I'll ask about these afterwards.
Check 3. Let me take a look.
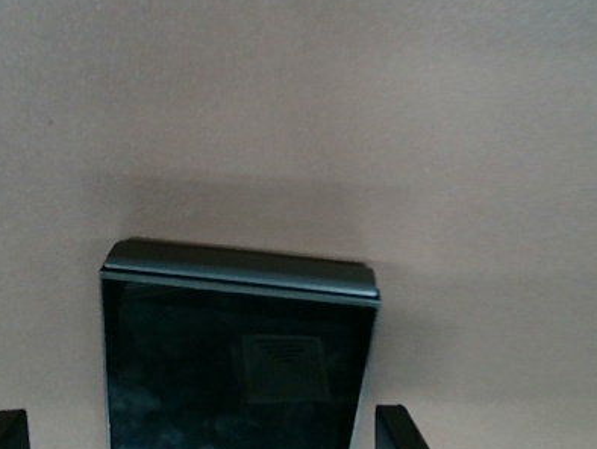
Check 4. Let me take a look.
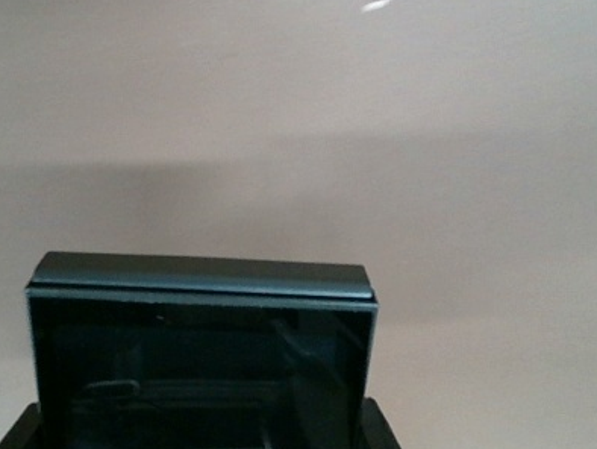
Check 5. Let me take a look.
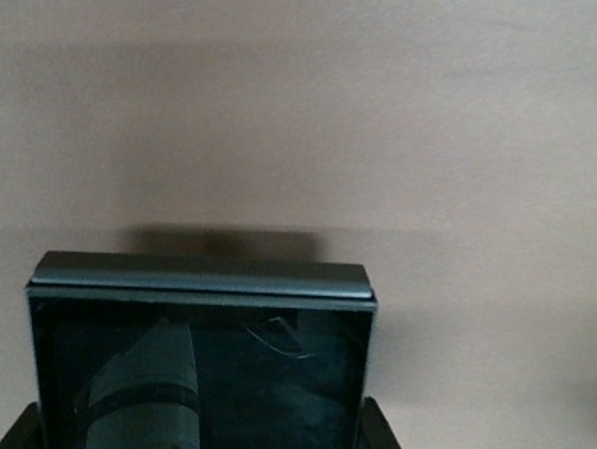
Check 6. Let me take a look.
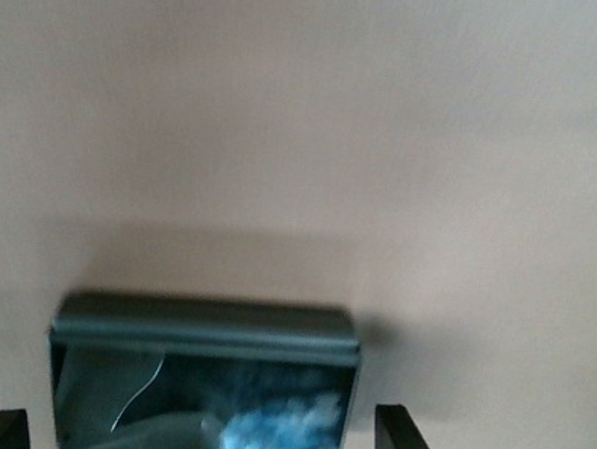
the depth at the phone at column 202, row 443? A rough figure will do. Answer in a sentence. It's about 141 millimeters away.
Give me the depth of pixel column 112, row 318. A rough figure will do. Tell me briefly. Depth: 130 millimeters.
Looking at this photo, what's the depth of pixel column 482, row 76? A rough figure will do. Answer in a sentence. That's 122 millimeters.
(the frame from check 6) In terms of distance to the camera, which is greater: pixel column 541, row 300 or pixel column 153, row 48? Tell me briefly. Pixel column 541, row 300.
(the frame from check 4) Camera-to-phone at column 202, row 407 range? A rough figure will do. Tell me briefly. Close to 128 millimeters.
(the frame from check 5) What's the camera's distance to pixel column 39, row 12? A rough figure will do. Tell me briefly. Close to 118 millimeters.
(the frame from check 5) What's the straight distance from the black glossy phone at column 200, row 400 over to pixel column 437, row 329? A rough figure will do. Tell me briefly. roughly 69 millimeters
